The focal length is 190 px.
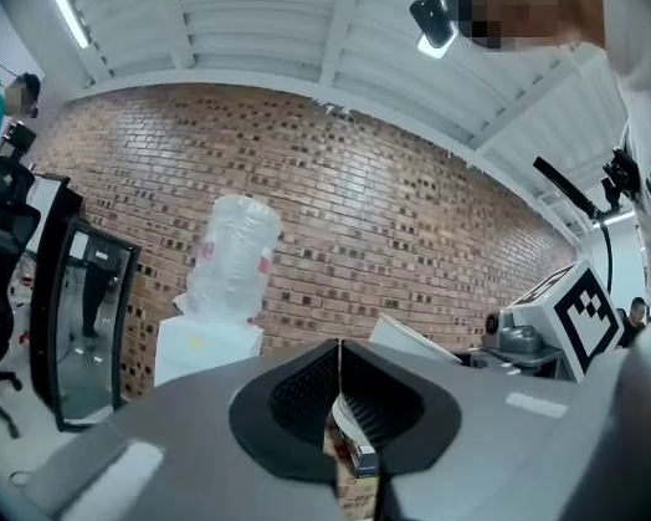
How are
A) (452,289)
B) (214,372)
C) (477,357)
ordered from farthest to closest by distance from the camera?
1. (452,289)
2. (477,357)
3. (214,372)

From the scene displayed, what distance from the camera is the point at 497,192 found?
1371mm

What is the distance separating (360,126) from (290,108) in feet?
1.728

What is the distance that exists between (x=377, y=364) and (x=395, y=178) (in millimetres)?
1296

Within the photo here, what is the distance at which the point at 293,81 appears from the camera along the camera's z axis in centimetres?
115.7

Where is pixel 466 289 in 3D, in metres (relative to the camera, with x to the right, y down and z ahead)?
(0.975, 0.207, 1.103)

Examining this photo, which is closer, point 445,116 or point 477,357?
point 477,357

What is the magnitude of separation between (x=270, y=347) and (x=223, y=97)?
1.713 m

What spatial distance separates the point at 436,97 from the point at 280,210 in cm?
173.6

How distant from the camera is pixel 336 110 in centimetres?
116.3

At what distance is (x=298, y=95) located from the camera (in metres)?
1.136

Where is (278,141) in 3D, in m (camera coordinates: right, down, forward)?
(-0.300, -0.746, 1.041)

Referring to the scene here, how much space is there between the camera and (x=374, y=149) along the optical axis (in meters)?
1.152

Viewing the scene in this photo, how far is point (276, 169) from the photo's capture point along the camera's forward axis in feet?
3.307

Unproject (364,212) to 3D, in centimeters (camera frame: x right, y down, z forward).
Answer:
(22.7, -28.4, 105.7)

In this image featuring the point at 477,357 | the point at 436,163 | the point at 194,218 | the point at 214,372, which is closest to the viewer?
the point at 214,372

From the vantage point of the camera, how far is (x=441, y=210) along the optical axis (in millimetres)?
1168

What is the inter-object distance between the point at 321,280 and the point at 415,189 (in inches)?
35.10

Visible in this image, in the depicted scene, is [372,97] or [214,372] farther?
[372,97]

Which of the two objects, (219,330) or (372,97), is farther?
(372,97)

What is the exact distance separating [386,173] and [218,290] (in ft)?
3.816

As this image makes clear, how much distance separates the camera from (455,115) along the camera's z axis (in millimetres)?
1281

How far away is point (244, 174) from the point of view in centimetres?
97.0
